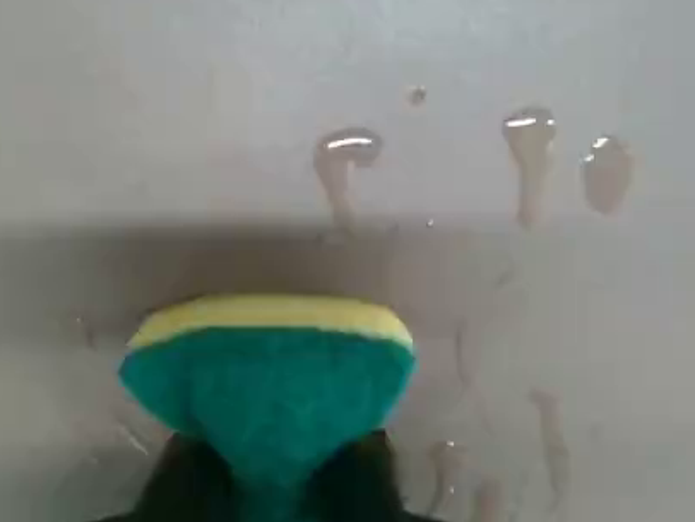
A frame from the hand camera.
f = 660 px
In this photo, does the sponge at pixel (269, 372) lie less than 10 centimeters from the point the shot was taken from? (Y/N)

N

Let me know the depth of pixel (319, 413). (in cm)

around 13 centimeters

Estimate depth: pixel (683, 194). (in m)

around 0.17 meters

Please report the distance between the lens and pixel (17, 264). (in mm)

around 162 millimeters

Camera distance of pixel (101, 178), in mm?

around 159 millimeters

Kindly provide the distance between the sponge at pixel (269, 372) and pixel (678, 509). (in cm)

around 13 centimeters

